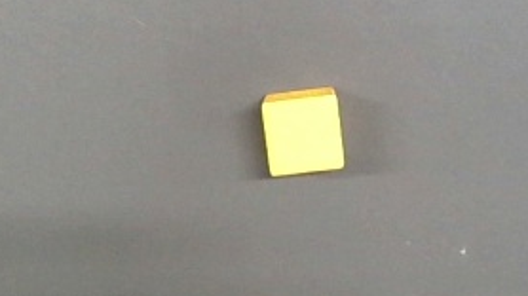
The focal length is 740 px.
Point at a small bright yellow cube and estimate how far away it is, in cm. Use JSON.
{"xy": [304, 143], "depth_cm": 48.5}
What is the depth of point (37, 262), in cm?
56.5
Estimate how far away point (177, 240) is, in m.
0.557
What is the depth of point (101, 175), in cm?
54.9
